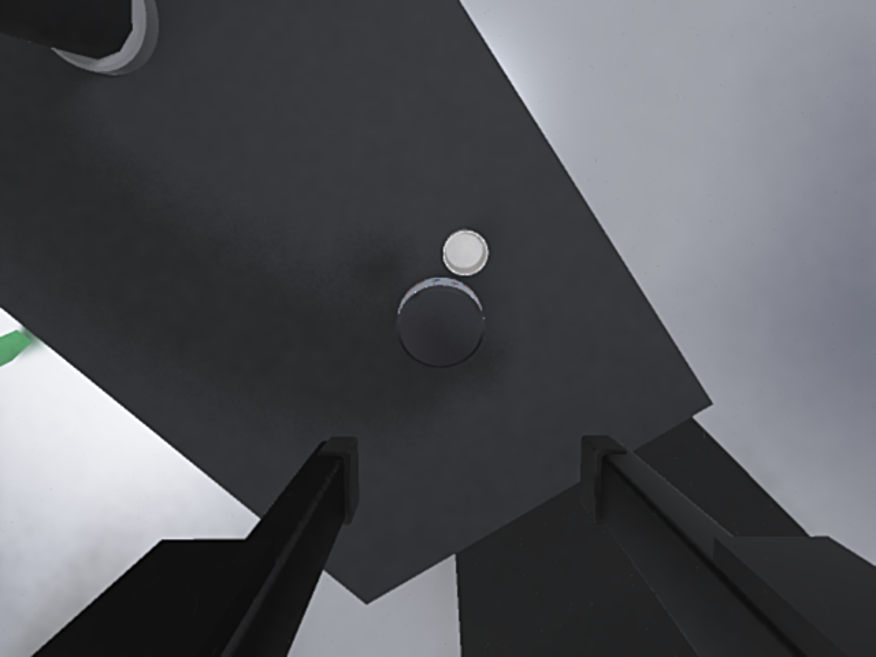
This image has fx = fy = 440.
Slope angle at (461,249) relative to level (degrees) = 0
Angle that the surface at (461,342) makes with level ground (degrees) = 0
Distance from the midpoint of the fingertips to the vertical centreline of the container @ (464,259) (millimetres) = 25
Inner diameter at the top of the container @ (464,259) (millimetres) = 39
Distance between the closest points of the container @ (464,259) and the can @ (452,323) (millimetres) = 10
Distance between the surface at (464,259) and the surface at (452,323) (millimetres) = 63
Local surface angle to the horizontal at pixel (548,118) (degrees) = 0
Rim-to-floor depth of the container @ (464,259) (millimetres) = 17
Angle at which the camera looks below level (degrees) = 68
